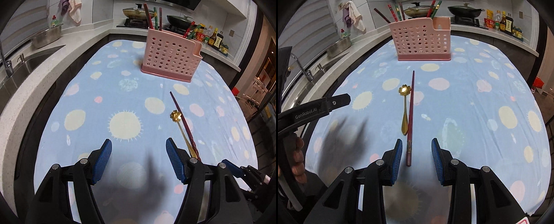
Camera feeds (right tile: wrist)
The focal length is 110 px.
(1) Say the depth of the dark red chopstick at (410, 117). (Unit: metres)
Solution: Approximately 0.193 m.
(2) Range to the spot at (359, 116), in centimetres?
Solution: The depth is 21.7 cm.
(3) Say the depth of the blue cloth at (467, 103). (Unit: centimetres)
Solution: Roughly 19.3 cm.
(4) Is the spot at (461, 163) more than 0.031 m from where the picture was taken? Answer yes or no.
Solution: Yes.
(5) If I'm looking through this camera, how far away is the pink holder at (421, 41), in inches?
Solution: 10.3 in or so.
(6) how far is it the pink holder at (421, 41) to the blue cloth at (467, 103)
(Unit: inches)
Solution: That's roughly 8.9 in.
